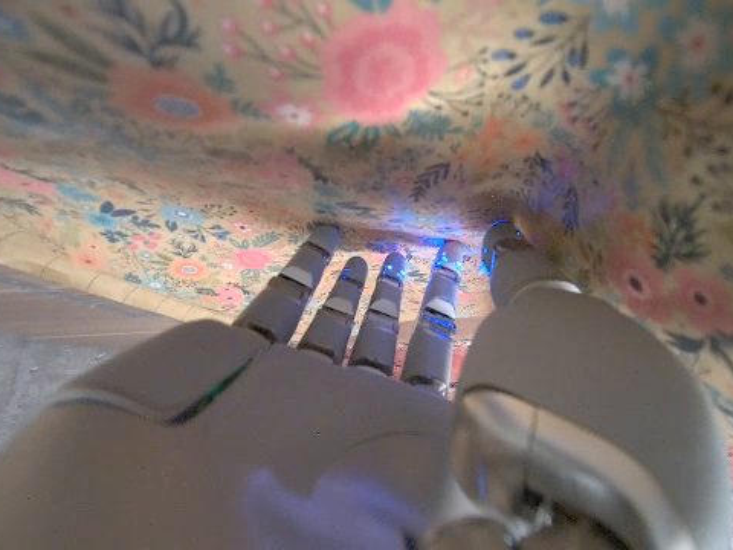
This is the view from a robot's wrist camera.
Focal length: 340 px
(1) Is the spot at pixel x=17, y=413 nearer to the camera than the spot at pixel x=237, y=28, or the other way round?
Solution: spot at pixel x=237, y=28
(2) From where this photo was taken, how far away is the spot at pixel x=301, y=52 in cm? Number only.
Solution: 8.8
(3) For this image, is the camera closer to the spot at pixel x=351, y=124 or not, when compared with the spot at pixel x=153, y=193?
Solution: yes
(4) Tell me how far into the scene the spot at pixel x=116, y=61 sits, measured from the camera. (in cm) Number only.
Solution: 9.4
